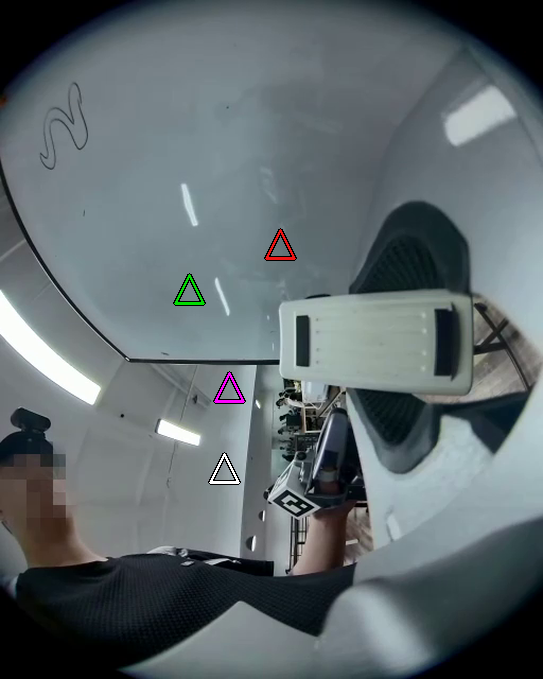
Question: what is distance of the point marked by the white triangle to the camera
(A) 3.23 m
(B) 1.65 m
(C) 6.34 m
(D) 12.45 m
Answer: A

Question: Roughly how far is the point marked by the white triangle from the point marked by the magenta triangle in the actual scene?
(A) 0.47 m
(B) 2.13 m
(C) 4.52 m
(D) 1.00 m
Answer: B

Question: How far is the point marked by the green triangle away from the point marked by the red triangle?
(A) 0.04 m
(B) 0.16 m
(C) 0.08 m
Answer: B

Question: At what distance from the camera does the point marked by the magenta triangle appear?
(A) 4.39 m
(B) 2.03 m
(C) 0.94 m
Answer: A

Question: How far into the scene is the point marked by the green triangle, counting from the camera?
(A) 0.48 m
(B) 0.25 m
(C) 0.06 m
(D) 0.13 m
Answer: B

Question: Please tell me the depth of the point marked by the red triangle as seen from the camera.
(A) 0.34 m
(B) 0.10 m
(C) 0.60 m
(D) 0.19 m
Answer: D

